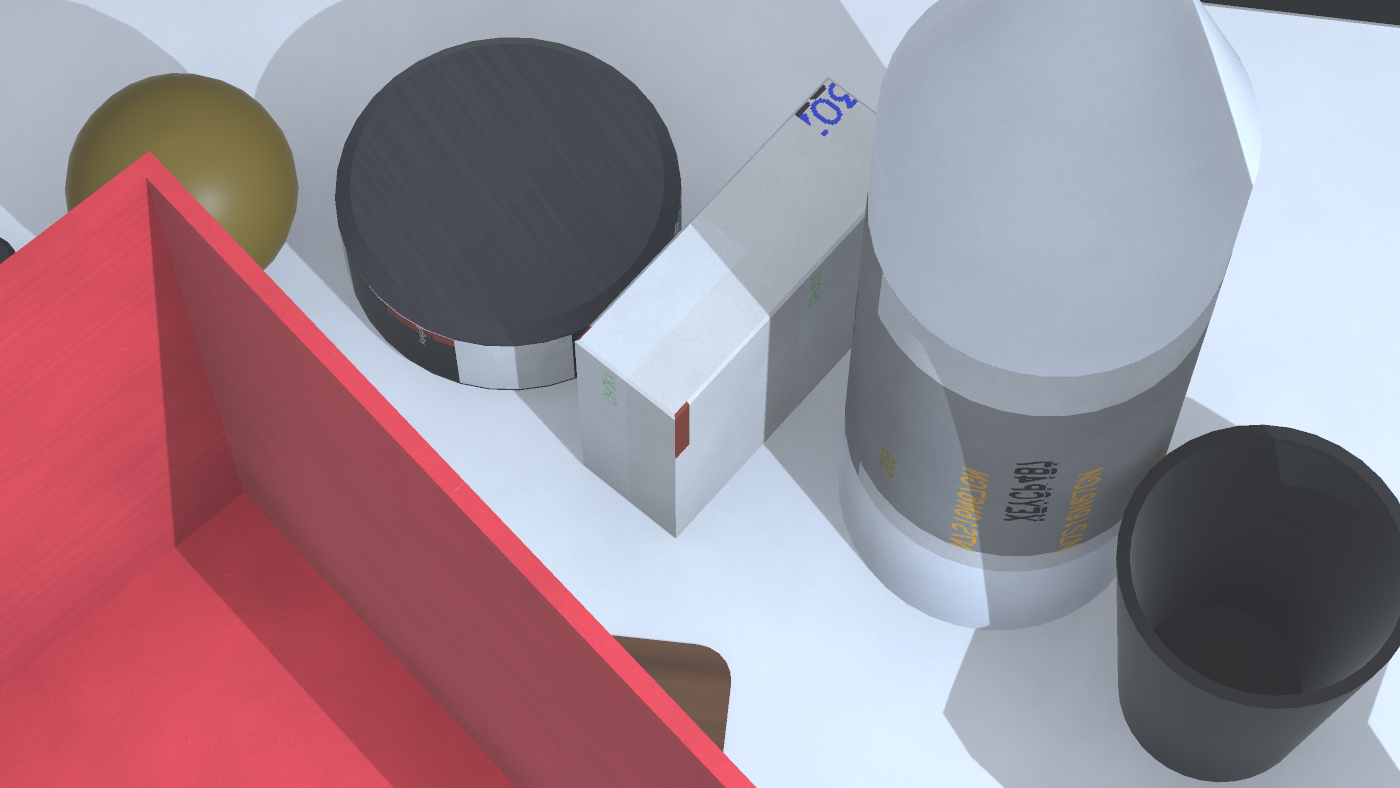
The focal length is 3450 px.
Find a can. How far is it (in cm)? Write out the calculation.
Pixel: (503, 207)
Edges: (396, 348), (599, 60)
Span in the image = sqrt((599 - 396)^2 + (348 - 60)^2) = 352 px
True span: about 8.8 cm
Depth = focal length * true span / span in the image = 3450 * 8.8 / 352 = 86.3 cm
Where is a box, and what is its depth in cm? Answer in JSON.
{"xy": [731, 317], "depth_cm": 78.7}
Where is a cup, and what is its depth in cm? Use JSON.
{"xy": [1252, 596], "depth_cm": 82.7}
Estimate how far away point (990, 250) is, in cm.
66.2
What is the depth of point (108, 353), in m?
0.738
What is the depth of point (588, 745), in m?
0.716
